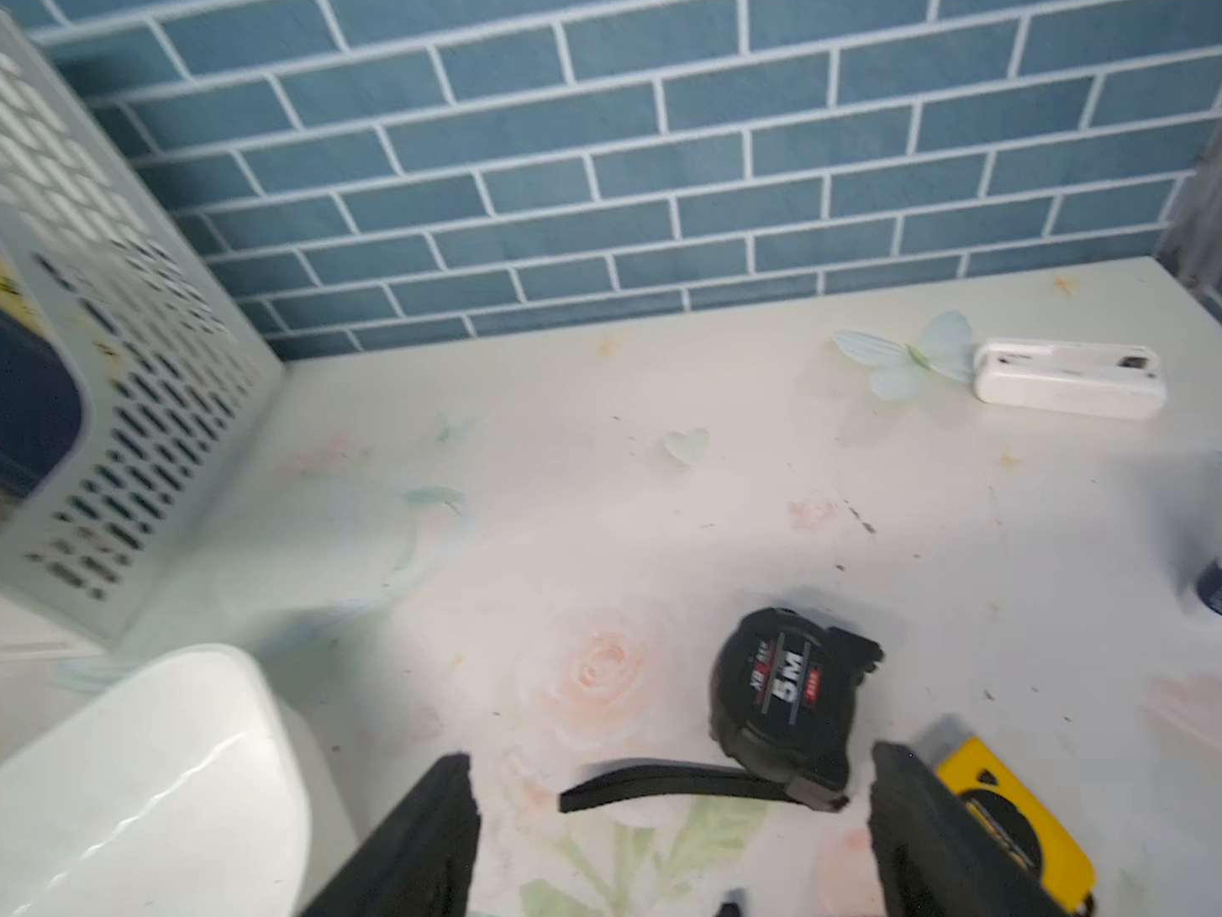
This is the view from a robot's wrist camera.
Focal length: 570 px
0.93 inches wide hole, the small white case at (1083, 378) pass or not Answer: No.
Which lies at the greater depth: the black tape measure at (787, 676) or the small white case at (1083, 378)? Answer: small white case
